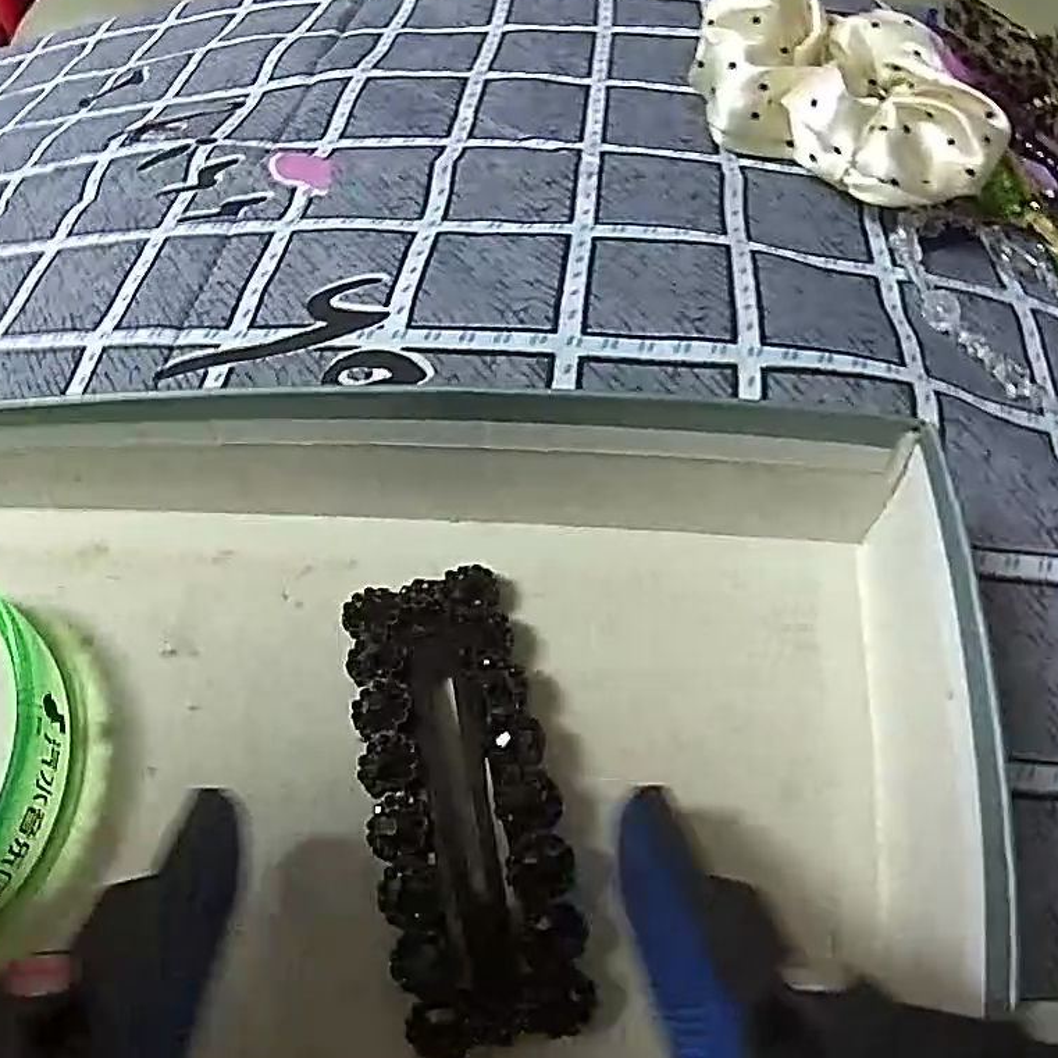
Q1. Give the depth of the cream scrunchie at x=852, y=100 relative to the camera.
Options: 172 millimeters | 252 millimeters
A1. 172 millimeters

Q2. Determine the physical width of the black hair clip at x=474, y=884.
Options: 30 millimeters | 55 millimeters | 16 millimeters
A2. 30 millimeters

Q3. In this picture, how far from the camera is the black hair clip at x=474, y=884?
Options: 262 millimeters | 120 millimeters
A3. 120 millimeters

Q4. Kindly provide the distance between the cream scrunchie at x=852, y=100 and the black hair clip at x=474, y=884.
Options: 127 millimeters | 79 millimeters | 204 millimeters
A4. 204 millimeters

